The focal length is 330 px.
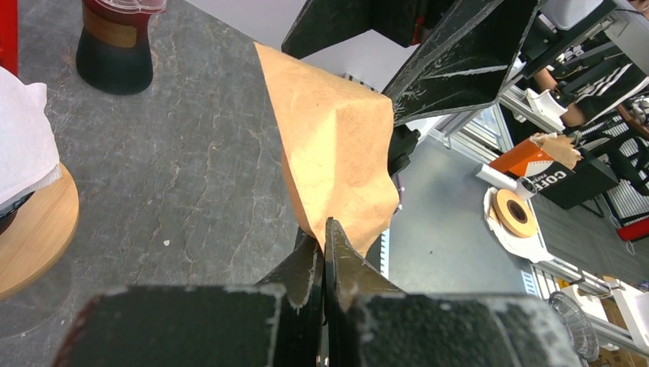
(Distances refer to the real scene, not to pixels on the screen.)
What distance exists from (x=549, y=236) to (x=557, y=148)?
6.856 ft

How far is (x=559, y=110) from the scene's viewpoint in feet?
4.008

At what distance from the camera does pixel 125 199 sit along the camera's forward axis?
14.85 inches

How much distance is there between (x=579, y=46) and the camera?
3.743ft

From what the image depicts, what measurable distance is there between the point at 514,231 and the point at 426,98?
0.654 meters

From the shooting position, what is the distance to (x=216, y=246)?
40.2 cm

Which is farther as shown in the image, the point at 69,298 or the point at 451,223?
the point at 451,223

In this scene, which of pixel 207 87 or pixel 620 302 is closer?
pixel 207 87

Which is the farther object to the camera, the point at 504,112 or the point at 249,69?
the point at 504,112

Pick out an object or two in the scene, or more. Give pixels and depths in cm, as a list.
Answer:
- dark carafe (115, 46): 39.4 cm

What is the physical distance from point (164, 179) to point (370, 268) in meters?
0.394

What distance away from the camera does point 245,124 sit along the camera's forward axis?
530 mm

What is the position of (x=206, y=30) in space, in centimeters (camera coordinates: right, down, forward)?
(-22.9, -28.6, 60.7)

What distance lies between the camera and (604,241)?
113.22 inches

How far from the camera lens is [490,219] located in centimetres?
71.8

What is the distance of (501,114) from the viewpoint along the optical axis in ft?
3.682

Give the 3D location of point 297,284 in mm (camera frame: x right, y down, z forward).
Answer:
(-7, 23, 76)

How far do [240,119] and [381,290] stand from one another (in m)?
0.500
